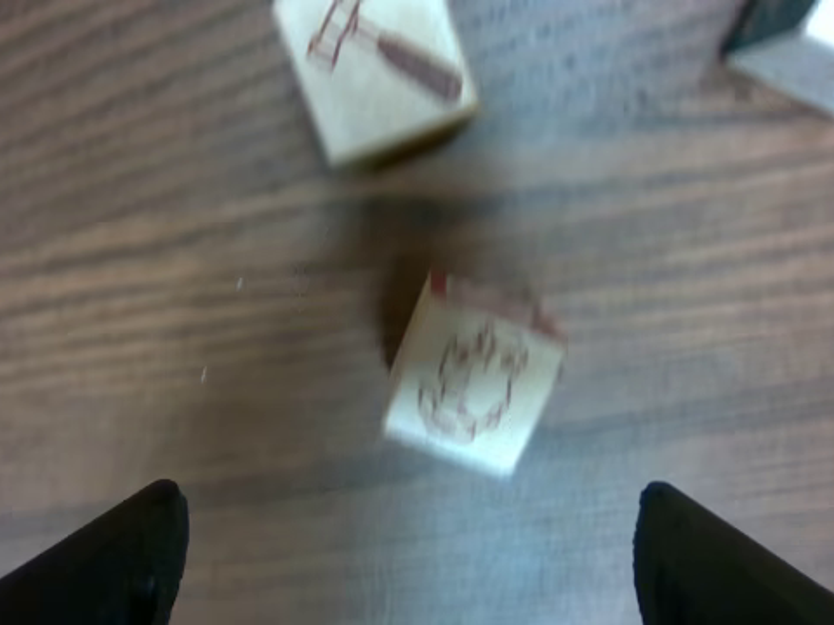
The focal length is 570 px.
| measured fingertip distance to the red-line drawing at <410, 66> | 0.077 m |
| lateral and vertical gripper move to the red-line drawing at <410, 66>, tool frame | right 0.002 m; up 0.068 m |
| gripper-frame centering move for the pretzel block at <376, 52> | left 0.004 m; up 0.070 m |
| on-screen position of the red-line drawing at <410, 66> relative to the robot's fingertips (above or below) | above |
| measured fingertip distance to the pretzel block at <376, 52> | 0.079 m |
